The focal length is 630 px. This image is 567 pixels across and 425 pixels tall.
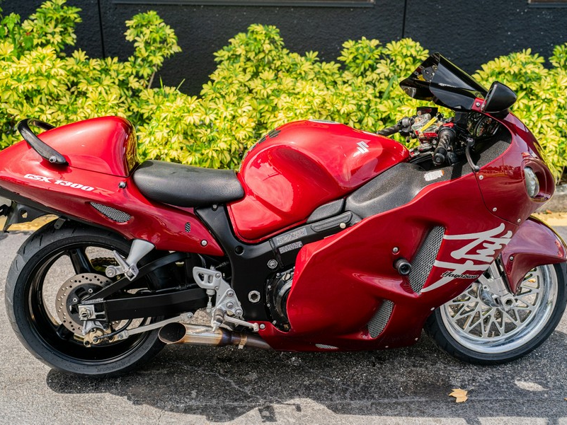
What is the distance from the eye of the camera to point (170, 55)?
7014mm

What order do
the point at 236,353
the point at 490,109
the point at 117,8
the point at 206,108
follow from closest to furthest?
the point at 490,109 < the point at 236,353 < the point at 206,108 < the point at 117,8

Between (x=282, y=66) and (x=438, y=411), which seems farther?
(x=282, y=66)

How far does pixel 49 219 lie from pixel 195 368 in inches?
104

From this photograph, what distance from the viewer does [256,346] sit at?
10.3 ft

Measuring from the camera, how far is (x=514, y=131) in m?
2.94

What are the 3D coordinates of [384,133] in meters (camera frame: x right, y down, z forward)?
(0.50, -0.40, 3.17)

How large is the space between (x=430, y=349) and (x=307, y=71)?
3.23 meters

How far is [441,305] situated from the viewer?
3154 millimetres

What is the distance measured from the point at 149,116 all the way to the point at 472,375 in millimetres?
3586

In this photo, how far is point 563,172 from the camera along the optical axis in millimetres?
6091

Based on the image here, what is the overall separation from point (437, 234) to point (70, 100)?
3750 millimetres

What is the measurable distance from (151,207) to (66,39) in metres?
3.59

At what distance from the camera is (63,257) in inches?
186

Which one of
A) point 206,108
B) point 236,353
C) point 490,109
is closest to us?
point 490,109

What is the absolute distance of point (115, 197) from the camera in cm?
290

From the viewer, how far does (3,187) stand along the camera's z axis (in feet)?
9.66

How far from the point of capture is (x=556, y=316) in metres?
3.41

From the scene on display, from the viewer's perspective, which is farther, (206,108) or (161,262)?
(206,108)

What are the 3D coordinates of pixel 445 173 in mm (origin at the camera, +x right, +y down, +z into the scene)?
(747, -179, 2925)

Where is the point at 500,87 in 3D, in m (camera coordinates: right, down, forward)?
(0.89, -0.51, 2.61)

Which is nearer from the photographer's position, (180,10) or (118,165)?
(118,165)

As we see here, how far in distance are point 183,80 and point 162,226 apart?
4336 mm
